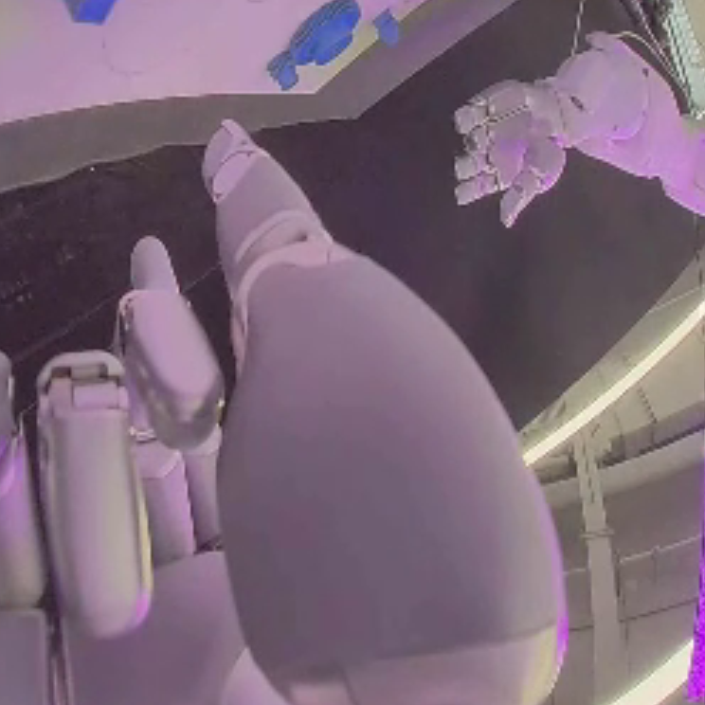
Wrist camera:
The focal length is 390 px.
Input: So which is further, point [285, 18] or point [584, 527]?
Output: point [584, 527]
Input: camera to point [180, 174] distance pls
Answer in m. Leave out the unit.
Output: 0.718
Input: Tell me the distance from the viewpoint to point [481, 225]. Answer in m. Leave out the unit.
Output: 1.137
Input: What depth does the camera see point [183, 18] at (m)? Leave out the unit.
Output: 0.144
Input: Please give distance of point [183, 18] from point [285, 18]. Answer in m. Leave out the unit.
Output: 0.091
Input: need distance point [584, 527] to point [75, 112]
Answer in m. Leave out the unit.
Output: 3.231
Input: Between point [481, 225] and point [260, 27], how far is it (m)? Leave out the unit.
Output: 1.049
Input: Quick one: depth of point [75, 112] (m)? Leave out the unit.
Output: 0.149
